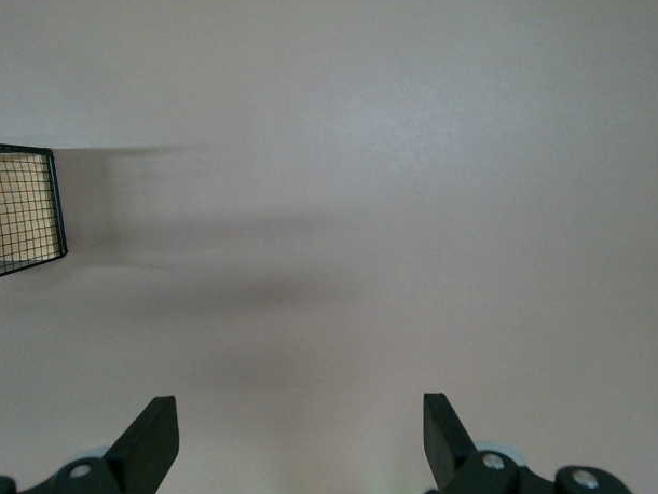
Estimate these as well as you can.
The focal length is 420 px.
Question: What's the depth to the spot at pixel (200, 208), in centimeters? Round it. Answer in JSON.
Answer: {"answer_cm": 61}

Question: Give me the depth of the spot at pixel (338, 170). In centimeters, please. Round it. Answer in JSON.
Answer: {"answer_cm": 60}

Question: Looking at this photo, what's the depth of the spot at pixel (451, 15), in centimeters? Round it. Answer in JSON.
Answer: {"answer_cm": 55}

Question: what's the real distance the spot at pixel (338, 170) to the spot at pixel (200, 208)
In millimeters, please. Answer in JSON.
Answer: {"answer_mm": 210}

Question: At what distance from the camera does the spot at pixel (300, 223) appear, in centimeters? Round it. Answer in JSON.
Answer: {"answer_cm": 61}

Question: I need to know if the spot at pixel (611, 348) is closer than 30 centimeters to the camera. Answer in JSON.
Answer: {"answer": false}

